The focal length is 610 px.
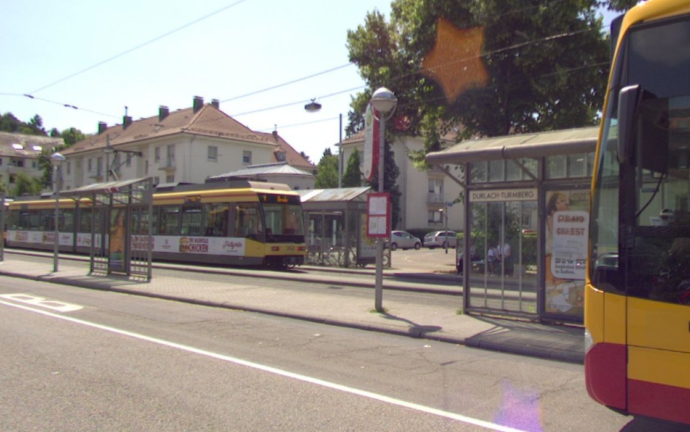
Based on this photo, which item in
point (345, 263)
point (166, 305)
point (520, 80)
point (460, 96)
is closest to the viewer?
point (166, 305)

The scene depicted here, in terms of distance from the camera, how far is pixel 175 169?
61556 millimetres

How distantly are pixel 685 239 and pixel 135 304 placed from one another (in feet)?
34.1

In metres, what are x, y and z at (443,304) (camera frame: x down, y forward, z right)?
(1.64, 11.67, 1.91)

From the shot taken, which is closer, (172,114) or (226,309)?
(226,309)

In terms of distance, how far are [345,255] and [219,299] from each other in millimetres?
12255

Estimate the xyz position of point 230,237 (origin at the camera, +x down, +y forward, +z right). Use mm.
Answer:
(757, 23152, -4132)

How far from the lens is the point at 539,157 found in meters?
8.74

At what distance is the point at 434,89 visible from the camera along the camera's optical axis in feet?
71.3

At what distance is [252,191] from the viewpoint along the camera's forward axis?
22.6 m

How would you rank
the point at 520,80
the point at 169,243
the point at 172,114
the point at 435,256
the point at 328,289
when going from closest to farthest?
the point at 328,289, the point at 520,80, the point at 169,243, the point at 435,256, the point at 172,114

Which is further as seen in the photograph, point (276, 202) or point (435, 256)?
point (435, 256)

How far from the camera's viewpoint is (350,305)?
10.7 metres

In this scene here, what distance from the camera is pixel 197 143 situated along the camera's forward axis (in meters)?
61.7

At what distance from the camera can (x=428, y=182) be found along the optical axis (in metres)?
59.0

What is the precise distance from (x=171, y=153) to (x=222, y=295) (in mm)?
51957

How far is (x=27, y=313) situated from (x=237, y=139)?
5451cm

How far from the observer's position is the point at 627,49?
3.99 meters

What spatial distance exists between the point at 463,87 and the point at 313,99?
6.08m

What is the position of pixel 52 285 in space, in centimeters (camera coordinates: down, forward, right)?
(175, 1697, -754)

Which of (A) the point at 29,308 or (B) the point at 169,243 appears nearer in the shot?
(A) the point at 29,308

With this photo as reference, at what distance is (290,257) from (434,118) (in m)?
8.21

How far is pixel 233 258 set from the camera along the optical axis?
23.0 metres
